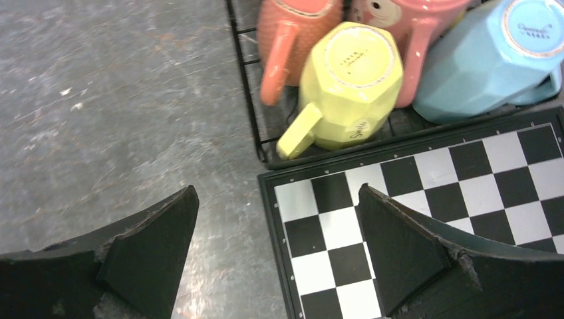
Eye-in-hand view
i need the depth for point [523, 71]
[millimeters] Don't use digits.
One hundred ninety-five millimetres
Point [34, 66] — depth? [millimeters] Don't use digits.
Three hundred forty-eight millimetres
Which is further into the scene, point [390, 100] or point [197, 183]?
Point [197, 183]
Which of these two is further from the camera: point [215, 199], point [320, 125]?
Point [215, 199]
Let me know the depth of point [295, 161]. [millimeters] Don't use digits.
Two hundred seventy-one millimetres
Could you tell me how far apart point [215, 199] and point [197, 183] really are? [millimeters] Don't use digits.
Twenty-eight millimetres
